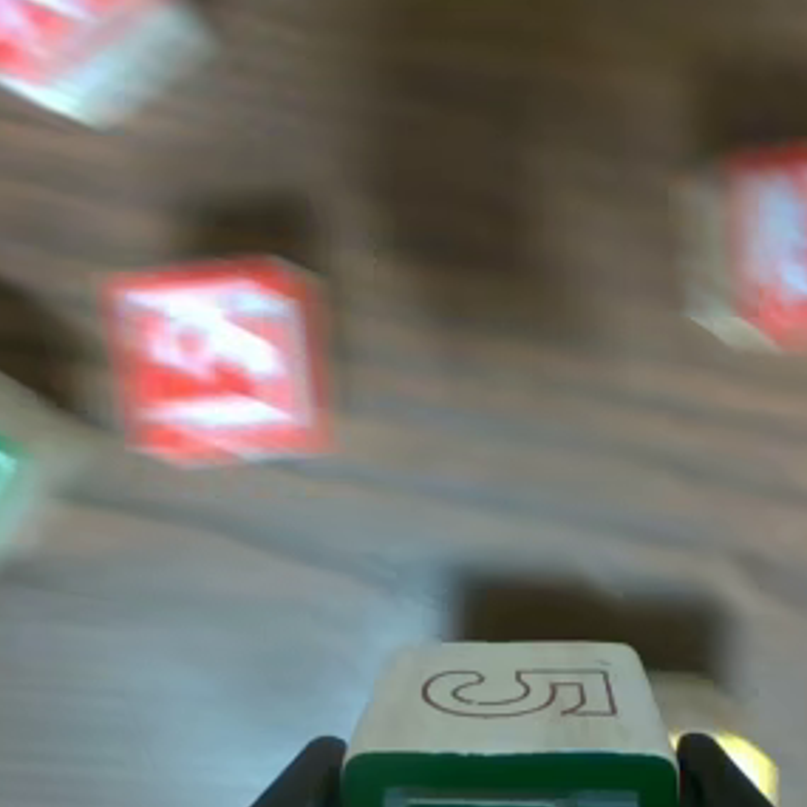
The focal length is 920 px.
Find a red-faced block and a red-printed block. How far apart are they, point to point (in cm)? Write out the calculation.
Red-faced block: pixel (799, 210), depth ≈ 15.6 cm
Red-printed block: pixel (213, 321), depth ≈ 15.2 cm
Gap across the image ≈ 10.0 cm
Depth gap = 15.6 − 15.2 = 0.4 cm
Total distance = √(gap across the image² + depth gap²) = √(10.0² + 0.4²) = 10.0 cm
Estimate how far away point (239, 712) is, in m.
0.195
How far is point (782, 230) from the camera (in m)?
0.157
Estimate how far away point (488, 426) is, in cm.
18.9
